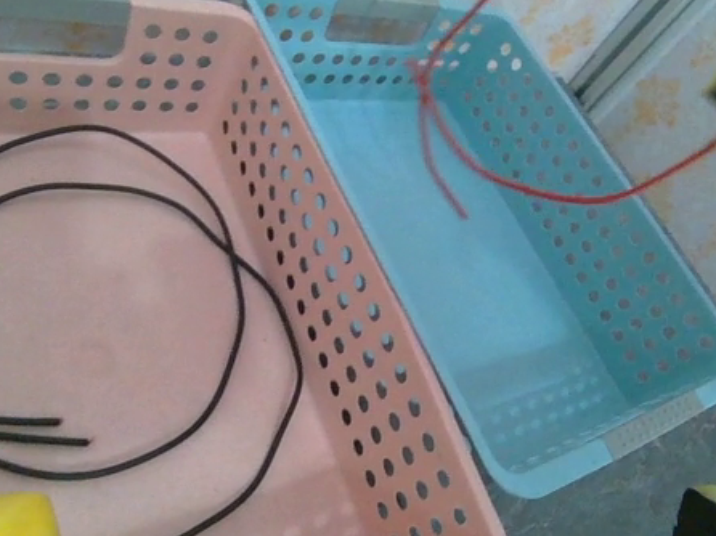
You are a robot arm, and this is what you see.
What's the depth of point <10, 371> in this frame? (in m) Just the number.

0.258

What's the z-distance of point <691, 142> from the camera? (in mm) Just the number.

592

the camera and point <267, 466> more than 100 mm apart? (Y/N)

Y

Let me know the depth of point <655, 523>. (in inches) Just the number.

14.4

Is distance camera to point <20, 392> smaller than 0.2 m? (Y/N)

N

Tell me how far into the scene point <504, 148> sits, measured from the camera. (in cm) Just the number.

46.3

